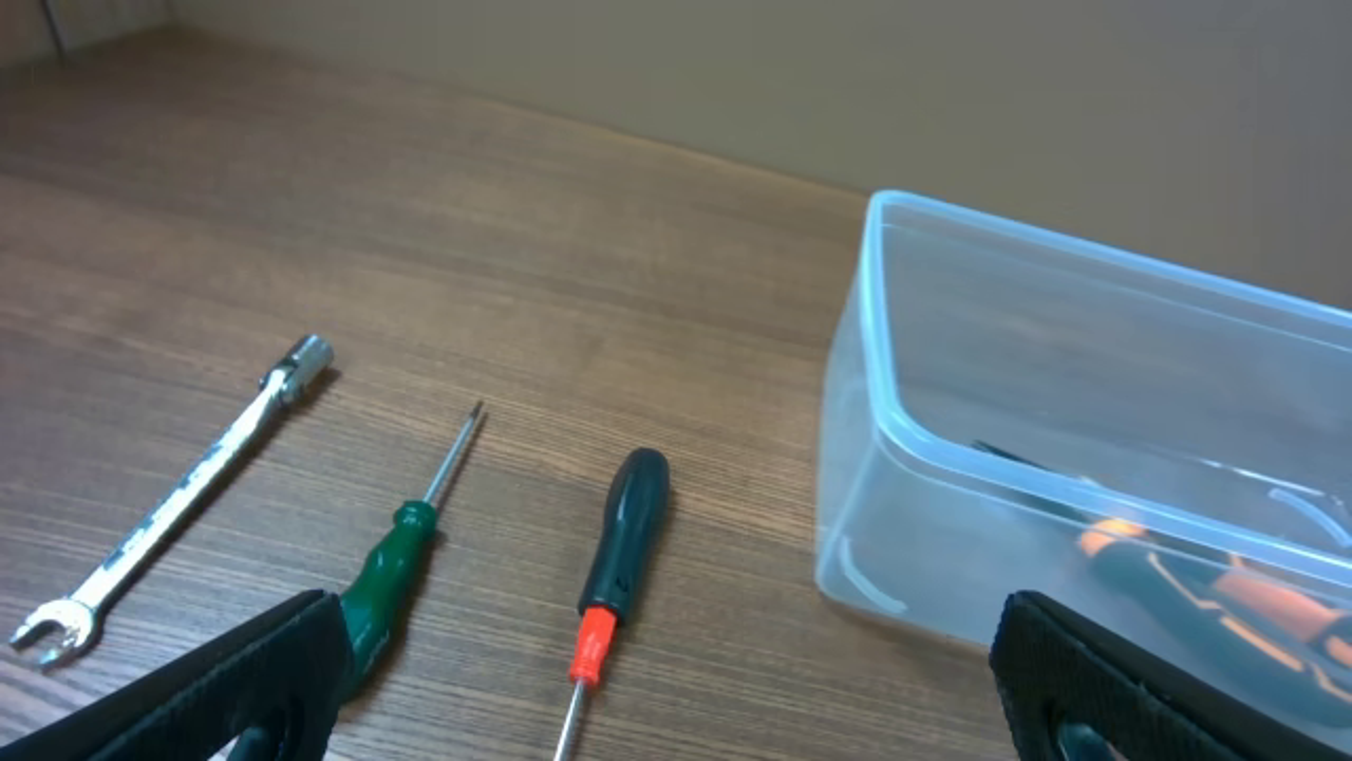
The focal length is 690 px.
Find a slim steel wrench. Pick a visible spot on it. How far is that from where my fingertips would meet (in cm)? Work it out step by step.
Where the fingertips would meet: pixel (670, 625), depth ≈ 9.5 cm
Slim steel wrench: pixel (72, 614), depth ≈ 20.5 cm
Ahead = object depth - fingertip depth = 20.5 - 9.5 = 11.0 cm
Right of the fingertips ≈ -18.1 cm
Down from the fingertips ≈ 3.6 cm
Total distance = √(ahead² + right² + down²) = √(11.0² + (-18.1)² + 3.6²) = 21.5 cm
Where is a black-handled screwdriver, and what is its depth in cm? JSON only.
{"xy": [641, 487], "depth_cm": 26.9}
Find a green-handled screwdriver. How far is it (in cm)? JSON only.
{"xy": [377, 592], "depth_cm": 22.0}
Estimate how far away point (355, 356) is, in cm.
31.8
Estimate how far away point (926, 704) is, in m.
0.239
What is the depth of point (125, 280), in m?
0.328
